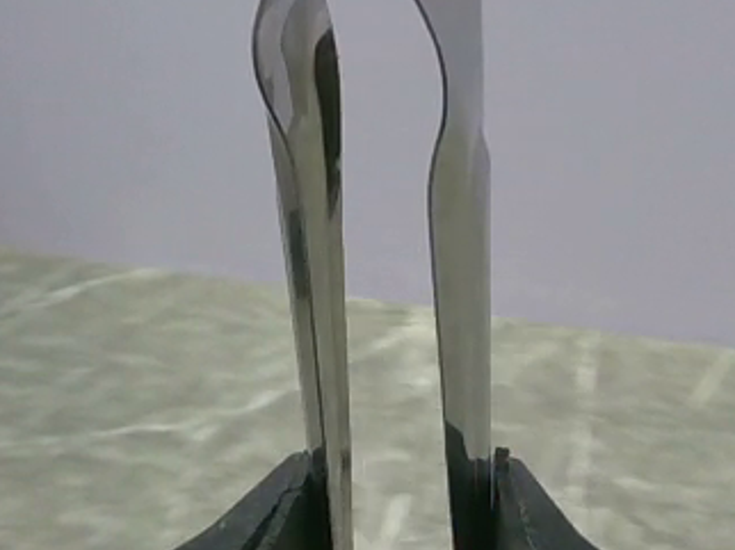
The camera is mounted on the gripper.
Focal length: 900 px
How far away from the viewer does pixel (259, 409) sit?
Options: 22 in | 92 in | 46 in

22 in

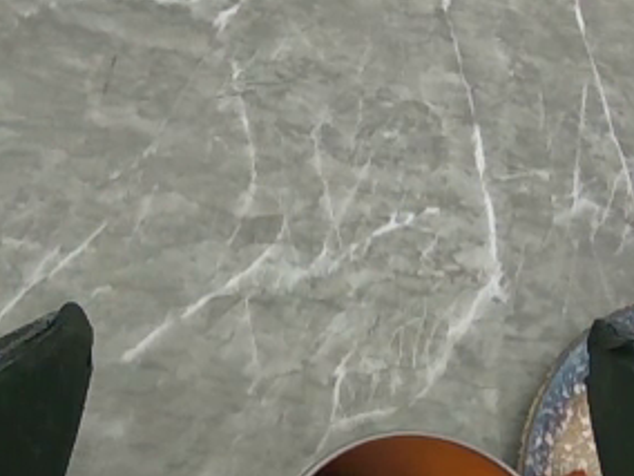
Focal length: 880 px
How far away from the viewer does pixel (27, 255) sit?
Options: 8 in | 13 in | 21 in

13 in

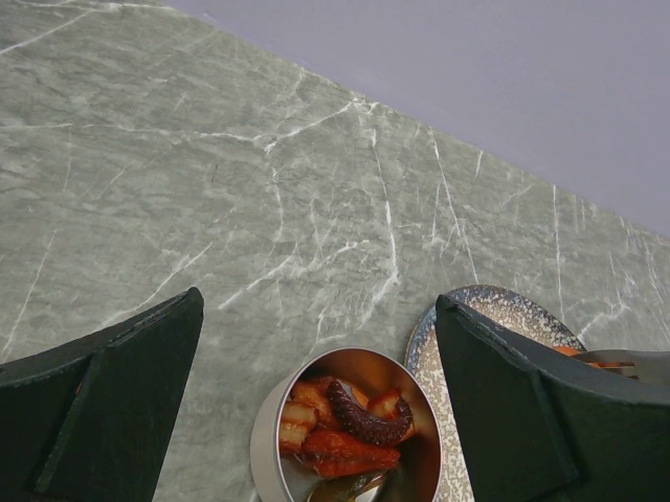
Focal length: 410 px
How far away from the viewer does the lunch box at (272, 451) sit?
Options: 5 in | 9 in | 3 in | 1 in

9 in

